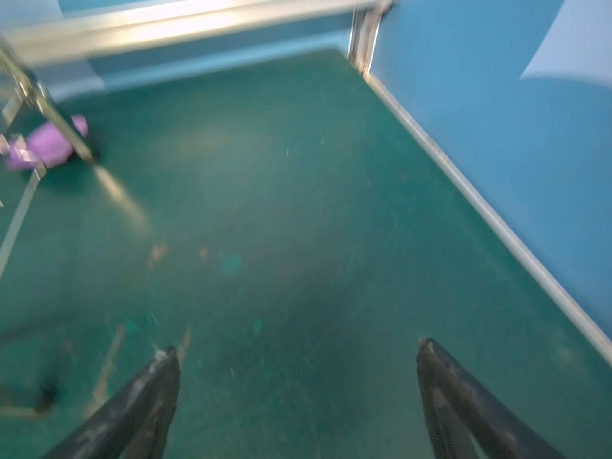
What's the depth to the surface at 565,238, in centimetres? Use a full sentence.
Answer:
The camera sees the surface at 565,238 at a depth of 25.0 cm.
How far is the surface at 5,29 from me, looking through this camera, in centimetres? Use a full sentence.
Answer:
The surface at 5,29 appears at a camera distance of 25.5 cm.
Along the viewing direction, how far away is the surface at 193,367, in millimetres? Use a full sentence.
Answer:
The camera is separated from the surface at 193,367 by 180 mm.
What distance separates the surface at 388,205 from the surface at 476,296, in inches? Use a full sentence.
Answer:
The direct distance between the surface at 388,205 and the surface at 476,296 works out to 3.8 in.
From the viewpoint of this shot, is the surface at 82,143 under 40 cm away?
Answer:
yep
